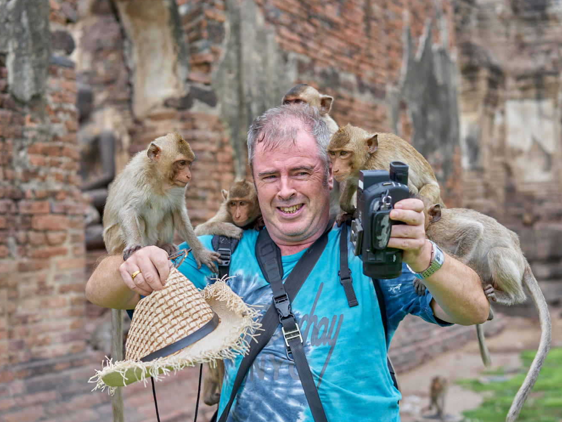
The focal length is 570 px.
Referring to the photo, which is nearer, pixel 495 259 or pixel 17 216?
pixel 495 259

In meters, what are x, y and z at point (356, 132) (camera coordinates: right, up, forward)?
(0.38, 0.40, 2.88)

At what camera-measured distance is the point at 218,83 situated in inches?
220

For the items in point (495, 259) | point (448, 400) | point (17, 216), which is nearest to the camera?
point (495, 259)

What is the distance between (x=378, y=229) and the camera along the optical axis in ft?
5.76

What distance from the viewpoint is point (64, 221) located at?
4.54 metres

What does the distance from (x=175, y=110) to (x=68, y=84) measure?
1027 millimetres

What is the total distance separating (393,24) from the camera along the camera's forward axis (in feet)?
28.1

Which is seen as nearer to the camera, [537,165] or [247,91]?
[247,91]

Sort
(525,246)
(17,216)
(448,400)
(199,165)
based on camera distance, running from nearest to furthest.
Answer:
(17,216)
(199,165)
(448,400)
(525,246)

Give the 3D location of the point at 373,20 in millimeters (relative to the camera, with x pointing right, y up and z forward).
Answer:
(1300, 2677, 8039)

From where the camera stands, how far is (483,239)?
2681 millimetres

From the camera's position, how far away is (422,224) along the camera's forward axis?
1.81 metres

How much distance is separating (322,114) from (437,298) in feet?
6.30

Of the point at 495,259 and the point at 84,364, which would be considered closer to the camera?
the point at 495,259

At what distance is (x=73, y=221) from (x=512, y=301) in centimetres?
342

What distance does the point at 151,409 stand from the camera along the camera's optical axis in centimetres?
461

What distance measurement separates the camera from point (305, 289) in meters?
2.20

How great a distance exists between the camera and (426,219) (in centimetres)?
248

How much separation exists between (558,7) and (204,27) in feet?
39.9

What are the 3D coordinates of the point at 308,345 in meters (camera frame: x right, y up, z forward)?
(0.10, -0.49, 2.10)

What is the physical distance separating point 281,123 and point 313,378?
102 cm

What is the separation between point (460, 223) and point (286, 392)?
118 cm
